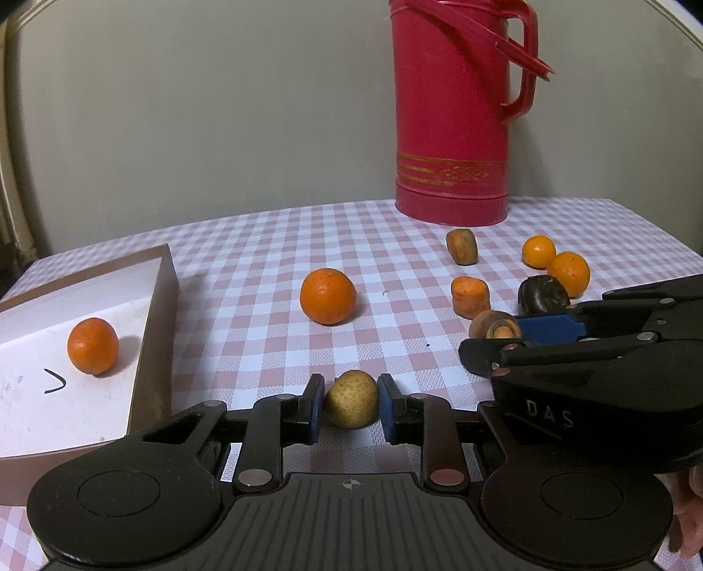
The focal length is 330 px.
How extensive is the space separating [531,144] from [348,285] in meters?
0.468

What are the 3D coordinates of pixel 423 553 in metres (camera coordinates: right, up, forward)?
(0.012, -0.041, 0.040)

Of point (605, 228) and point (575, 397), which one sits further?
point (605, 228)

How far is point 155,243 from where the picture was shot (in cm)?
39.1

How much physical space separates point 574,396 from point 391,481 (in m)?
0.058

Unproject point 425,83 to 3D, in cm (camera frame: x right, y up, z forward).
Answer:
(8.2, 24.0, 29.5)

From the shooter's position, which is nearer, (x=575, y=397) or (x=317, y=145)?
(x=575, y=397)

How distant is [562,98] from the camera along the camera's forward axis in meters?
0.406

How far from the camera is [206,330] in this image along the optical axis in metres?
0.227

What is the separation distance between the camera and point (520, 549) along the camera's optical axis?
1.46 inches

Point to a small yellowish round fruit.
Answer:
[352, 399]

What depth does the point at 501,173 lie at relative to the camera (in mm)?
346

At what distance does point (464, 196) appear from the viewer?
349 millimetres

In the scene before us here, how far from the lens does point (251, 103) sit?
0.401 meters

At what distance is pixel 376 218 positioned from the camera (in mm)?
395

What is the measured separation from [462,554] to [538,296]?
19.5 centimetres

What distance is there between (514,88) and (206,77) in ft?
1.578

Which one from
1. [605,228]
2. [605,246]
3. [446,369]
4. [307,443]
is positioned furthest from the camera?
[605,228]
